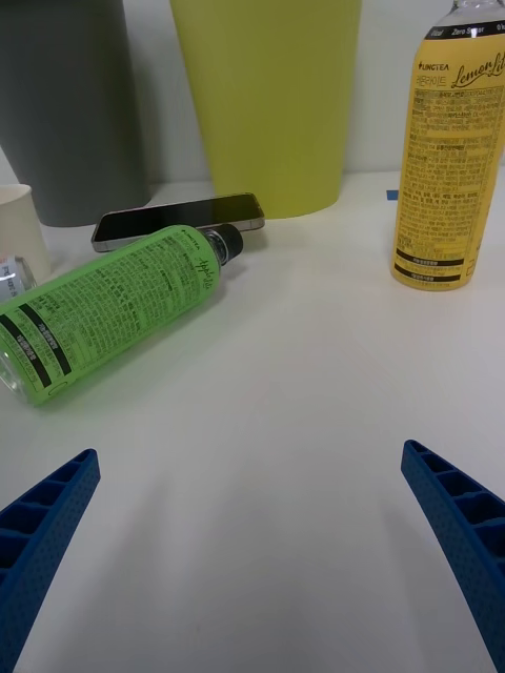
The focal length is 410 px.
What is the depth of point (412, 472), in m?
0.136
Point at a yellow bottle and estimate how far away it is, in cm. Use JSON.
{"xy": [446, 158], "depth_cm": 26.3}
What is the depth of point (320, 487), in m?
0.194
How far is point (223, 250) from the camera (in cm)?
33.4
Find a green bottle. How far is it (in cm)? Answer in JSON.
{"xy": [116, 309], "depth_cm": 25.8}
